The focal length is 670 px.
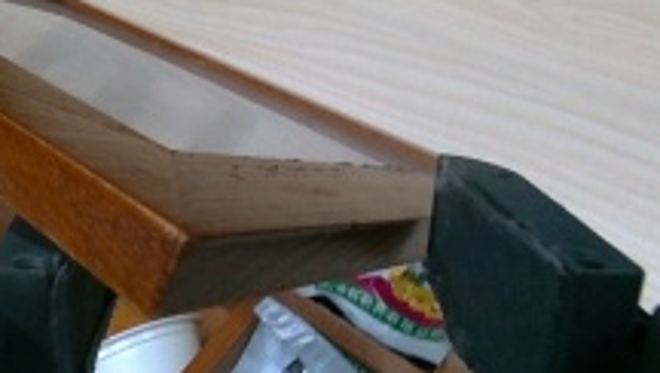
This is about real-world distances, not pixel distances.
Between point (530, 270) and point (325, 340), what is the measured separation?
144 mm

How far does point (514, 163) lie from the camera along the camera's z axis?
1.026ft

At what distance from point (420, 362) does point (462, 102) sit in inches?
6.39

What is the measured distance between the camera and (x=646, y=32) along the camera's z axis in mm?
353

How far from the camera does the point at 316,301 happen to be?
0.224 metres

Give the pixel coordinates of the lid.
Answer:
[29,120]

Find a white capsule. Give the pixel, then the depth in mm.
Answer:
(142, 368), 213 mm

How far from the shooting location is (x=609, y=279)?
0.235 feet

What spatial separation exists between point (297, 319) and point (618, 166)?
0.168 metres

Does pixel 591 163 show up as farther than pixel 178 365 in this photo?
Yes

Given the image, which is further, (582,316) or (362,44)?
(362,44)

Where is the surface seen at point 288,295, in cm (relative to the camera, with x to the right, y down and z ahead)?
(-1.4, 3.6, 22.2)

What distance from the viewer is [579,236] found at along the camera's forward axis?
0.256 feet

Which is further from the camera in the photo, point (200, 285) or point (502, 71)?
point (502, 71)

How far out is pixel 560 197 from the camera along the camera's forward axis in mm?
301

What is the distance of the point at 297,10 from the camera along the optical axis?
393mm

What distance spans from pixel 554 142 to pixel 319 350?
0.163 m

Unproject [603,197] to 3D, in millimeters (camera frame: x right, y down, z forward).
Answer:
(111, 4, 299)

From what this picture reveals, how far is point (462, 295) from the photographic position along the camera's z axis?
92mm
